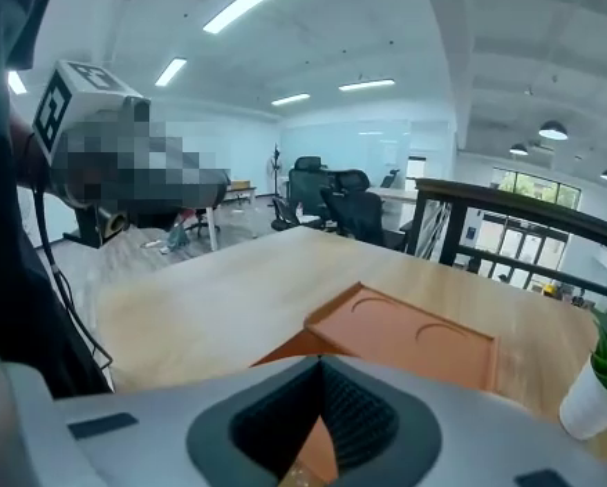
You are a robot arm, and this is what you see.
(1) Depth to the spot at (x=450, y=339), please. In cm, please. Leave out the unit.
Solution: 23
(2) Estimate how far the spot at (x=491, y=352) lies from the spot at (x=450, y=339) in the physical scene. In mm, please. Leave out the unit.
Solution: 62
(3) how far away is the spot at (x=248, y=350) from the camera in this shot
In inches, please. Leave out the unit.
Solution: 12
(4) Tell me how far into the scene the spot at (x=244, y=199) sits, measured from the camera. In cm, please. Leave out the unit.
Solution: 566
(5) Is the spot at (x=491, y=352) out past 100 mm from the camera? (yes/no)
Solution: Yes
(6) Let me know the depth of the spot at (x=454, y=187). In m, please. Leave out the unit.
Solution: 0.64
